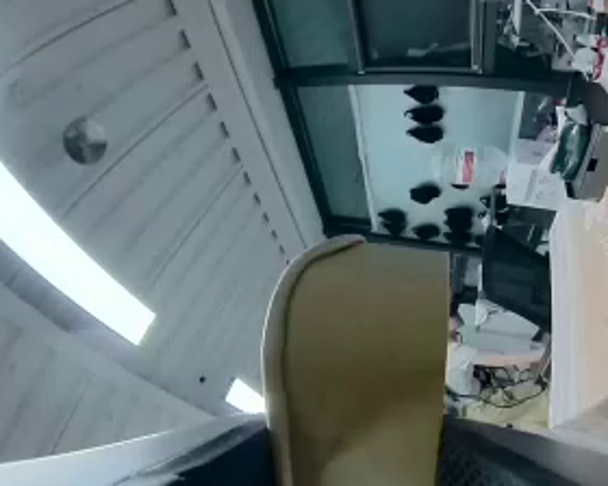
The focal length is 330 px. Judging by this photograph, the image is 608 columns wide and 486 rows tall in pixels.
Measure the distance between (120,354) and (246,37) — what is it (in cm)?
293.7

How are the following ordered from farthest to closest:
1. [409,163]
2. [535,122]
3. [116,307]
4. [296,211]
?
[296,211]
[409,163]
[535,122]
[116,307]

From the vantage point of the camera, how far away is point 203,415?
3.023 metres

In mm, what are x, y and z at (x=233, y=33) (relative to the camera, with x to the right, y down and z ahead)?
(-655, -1822, 2639)

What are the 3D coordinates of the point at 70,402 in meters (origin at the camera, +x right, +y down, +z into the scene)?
(-1.760, 1.142, 2.080)

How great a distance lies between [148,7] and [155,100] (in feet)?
2.542

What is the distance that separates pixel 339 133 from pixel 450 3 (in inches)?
70.99

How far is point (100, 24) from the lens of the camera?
2.005m

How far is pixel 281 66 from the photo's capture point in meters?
3.223

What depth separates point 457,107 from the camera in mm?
2668

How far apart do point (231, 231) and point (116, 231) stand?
4.561 ft

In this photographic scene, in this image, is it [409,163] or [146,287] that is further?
[409,163]

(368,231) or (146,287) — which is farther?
(368,231)

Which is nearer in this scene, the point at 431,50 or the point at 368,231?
the point at 431,50

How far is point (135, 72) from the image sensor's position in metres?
2.348

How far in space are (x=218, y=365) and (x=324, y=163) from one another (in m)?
2.743

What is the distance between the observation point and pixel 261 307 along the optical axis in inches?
171.43

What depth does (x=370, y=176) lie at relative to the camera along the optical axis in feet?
12.247

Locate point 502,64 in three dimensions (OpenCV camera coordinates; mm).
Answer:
(1584, -1509, 2229)

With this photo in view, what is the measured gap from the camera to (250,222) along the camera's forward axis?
3.956m

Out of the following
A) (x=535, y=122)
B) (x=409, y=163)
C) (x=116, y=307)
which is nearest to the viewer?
(x=116, y=307)

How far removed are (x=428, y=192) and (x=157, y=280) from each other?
2.918 meters

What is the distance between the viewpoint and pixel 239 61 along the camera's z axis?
283.0 centimetres
